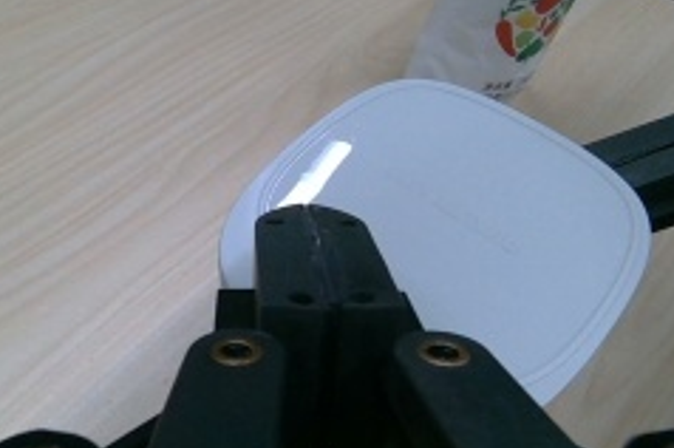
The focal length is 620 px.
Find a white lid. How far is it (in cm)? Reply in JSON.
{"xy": [508, 222], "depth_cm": 12.2}
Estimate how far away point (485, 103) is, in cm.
14.5
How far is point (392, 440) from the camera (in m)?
0.082
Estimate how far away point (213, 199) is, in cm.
28.5
